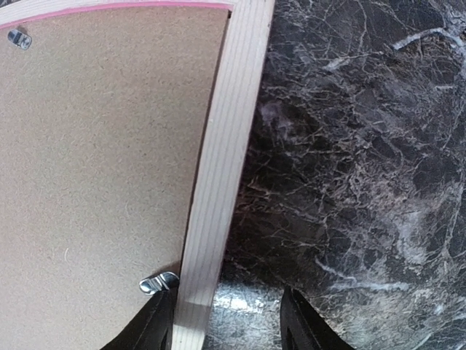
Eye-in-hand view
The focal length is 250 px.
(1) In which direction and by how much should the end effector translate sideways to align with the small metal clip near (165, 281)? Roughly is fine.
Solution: left: 1 inch
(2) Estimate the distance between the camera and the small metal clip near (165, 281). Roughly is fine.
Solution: 4 inches
